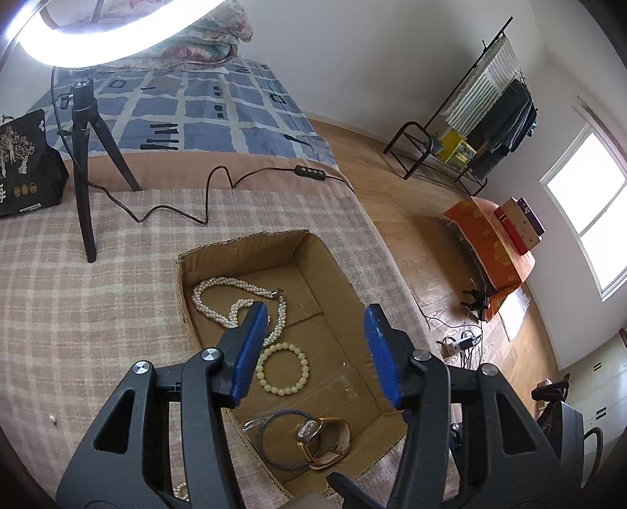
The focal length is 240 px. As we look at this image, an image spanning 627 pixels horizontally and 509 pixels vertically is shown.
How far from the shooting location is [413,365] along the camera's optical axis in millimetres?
71

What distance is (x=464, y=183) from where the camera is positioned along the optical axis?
2618 millimetres

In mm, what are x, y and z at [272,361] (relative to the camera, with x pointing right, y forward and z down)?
(-45, 237, 123)

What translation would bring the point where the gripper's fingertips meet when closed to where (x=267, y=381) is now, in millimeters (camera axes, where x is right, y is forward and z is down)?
(-48, 90, 105)

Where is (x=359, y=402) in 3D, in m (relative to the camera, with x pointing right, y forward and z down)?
(0.054, 0.242, 0.186)

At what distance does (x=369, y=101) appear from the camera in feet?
5.16

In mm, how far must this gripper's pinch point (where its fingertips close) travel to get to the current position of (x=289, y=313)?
158

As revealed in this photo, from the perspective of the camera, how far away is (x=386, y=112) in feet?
5.57

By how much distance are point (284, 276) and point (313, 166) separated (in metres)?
0.30

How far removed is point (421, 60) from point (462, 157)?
929 millimetres

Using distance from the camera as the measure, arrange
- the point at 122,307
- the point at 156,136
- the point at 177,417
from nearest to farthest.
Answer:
the point at 177,417 < the point at 122,307 < the point at 156,136

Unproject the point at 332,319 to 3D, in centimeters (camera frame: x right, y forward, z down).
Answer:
(2.3, 29.1, 9.0)

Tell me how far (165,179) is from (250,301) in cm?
23.7

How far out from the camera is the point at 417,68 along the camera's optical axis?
1.35m

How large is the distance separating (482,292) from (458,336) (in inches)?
11.74

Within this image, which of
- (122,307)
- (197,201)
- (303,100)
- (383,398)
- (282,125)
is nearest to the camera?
(122,307)

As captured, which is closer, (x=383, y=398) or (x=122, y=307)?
(x=122, y=307)

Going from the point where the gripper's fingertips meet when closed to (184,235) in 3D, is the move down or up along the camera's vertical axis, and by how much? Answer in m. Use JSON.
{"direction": "up", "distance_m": 0.050}

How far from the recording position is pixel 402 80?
1.44 metres

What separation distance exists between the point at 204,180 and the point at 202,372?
348mm

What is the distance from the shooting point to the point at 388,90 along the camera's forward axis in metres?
1.51

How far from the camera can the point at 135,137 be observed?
0.35 meters

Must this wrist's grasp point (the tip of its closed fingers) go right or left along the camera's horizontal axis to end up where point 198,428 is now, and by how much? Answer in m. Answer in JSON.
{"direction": "left", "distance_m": 0.029}

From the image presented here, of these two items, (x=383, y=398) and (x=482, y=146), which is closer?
(x=383, y=398)

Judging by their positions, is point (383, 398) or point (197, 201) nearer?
point (383, 398)

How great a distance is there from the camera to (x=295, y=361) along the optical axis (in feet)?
0.81

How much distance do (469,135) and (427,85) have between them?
0.67 metres
